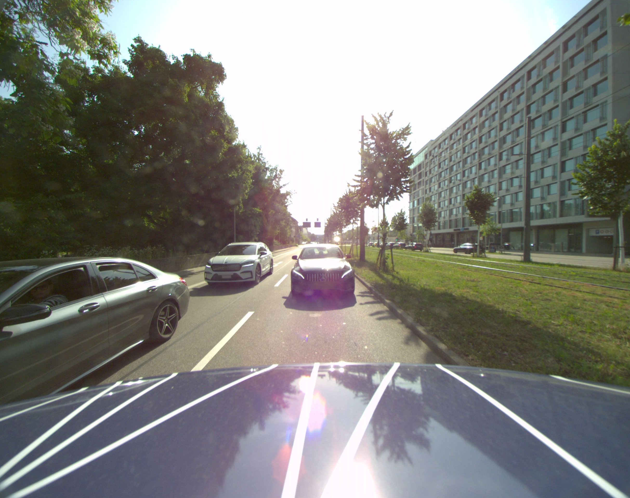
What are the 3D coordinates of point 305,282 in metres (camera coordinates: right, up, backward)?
(-0.26, -0.88, -6.24)

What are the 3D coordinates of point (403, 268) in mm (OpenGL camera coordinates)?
(4847, -1065, -12967)

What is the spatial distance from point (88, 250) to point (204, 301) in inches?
254

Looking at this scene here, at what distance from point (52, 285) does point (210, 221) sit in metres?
19.4

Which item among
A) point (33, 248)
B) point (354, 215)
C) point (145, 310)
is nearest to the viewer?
point (145, 310)

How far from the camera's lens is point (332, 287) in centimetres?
624

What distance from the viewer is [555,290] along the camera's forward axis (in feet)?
21.7

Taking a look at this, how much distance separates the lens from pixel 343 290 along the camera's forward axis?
6.38 m

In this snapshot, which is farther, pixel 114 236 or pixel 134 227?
pixel 134 227

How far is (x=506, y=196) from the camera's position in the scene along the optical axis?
145ft

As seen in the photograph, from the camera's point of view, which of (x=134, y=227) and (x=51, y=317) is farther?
(x=134, y=227)

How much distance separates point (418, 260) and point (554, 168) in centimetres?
3490

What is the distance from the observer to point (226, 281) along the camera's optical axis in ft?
26.6

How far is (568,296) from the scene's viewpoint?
6.39 meters

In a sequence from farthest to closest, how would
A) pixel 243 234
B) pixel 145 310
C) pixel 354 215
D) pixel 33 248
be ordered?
pixel 243 234, pixel 354 215, pixel 33 248, pixel 145 310

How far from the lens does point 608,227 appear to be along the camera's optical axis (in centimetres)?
3011

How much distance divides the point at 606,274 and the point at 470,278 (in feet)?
23.1

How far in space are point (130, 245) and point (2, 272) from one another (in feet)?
14.9

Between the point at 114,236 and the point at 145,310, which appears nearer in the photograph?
the point at 145,310

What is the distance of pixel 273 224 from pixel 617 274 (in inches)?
1654

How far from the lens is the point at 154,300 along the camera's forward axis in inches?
143

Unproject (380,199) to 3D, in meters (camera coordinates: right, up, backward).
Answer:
(2.94, 2.22, -10.57)

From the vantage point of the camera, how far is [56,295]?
8.94ft
